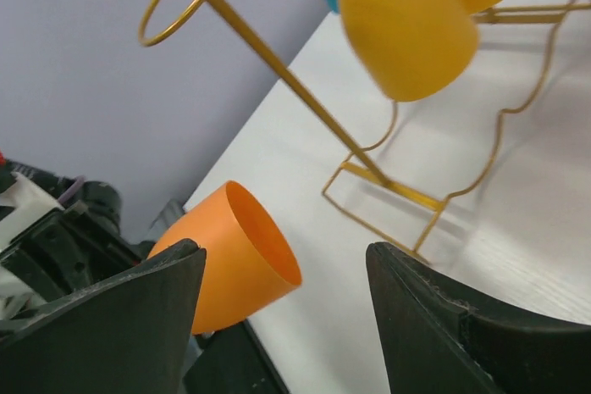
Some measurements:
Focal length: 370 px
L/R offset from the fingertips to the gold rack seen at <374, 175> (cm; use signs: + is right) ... 9.5
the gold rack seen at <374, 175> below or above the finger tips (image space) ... above
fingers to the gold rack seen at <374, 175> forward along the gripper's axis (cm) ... 20.2
